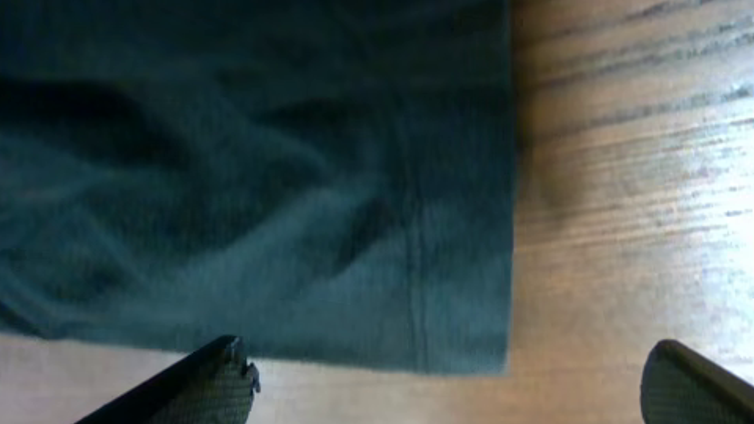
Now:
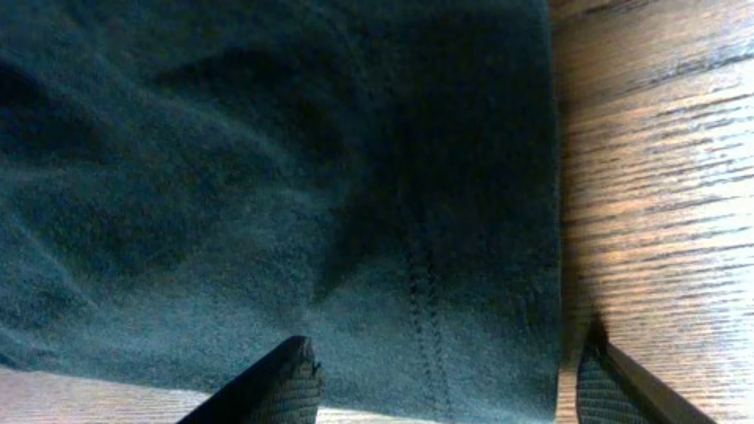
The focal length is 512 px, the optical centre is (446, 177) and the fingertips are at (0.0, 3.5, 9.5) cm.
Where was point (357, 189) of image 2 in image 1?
[374, 193]
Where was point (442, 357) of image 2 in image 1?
[425, 321]
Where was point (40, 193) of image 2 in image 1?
[113, 189]
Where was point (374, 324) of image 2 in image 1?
[374, 295]
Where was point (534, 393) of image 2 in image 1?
[491, 347]
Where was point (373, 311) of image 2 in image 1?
[375, 284]
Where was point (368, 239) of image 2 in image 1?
[380, 228]
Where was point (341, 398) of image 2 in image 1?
[338, 358]
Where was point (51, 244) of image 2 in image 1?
[113, 229]
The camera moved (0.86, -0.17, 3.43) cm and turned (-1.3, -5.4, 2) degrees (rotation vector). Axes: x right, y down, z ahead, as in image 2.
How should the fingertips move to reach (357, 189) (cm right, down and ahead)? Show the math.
In image 1: (374, 193)
Lens distortion: small
Without the rotation = (374, 193) rotated by (1.3, 5.4, -2) degrees = (423, 183)
Shift in x = 423 - 357 = 66 px
Pixels from centre = 423 - 446 = -23 px
Depth = (focal length * move right - pixels from centre * move ahead) / shift = (512 * 0.86 - (-23) * 3.43) / 66 = (440.32 - (-78.89)) / 66 = 519.21 / 66 = 7.9 cm
Right of the camera = (x - centre x) * depth / focal length = (357 - 446) * 7.9 / 512 = -1.4 cm
Down from the camera = (y - centre y) * depth / focal length = (189 - 177) * 7.9 / 512 = 0.2 cm
From the fingertips = (right, down, depth) - fingertips = (-1.4, 0.2, 7.9) - (0.0, 3.5, 9.5) = (-1.4, -3.3, -1.6) cm
Between the fingers? no
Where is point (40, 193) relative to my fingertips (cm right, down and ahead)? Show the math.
In image 1: (113, 189)
Lens distortion: small
Without the rotation = (113, 189) rotated by (1.3, 5.4, -2) degrees = (178, 187)
Shift in x = 178 - 40 = 138 px
Pixels from centre = 178 - 446 = -268 px
Depth = (focal length * move right - pixels from centre * move ahead) / shift = (512 * 0.86 - (-268) * 3.43) / 138 = (440.32 - (-919.24)) / 138 = 1359.56 / 138 = 9.9 cm
Right of the camera = (x - centre x) * depth / focal length = (40 - 446) * 9.9 / 512 = -7.9 cm
Down from the camera = (y - centre y) * depth / focal length = (193 - 177) * 9.9 / 512 = 0.3 cm
From the fingertips = (right, down, depth) - fingertips = (-7.9, 0.3, 9.9) - (0.0, 3.5, 9.5) = (-7.9, -3.2, 0.4) cm
Between the fingers? no
